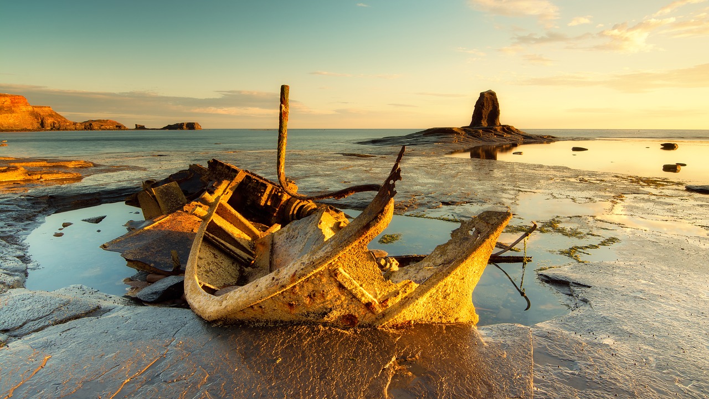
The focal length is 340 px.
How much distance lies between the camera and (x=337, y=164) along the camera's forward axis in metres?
24.0

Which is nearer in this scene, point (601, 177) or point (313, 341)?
point (313, 341)

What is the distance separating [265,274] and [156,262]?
203 cm

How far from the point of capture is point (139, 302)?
4.46 m

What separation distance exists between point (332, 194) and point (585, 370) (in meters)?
3.16

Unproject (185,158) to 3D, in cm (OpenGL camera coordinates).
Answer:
(-1462, 357, -2980)

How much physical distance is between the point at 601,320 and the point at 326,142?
61.9 m

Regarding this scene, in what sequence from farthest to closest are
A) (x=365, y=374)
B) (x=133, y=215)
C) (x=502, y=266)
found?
(x=133, y=215) > (x=502, y=266) > (x=365, y=374)

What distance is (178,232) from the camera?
6.36m

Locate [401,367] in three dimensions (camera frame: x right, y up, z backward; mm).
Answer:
(388, -1373, -2826)

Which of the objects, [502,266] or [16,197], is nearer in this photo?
[502,266]

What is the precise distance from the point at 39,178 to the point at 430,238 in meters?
17.2

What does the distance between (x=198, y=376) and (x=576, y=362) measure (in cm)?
328

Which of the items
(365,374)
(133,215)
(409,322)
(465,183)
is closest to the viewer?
(365,374)

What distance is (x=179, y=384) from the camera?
2.58 m

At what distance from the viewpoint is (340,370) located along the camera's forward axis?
275cm

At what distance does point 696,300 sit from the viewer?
14.2 ft

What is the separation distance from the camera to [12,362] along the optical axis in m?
2.86

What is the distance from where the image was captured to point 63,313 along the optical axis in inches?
149

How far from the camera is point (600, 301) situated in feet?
14.5

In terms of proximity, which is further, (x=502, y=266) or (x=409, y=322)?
(x=502, y=266)

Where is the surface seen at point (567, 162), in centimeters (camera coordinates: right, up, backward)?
(1518, 266, -2458)

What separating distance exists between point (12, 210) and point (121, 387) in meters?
10.0
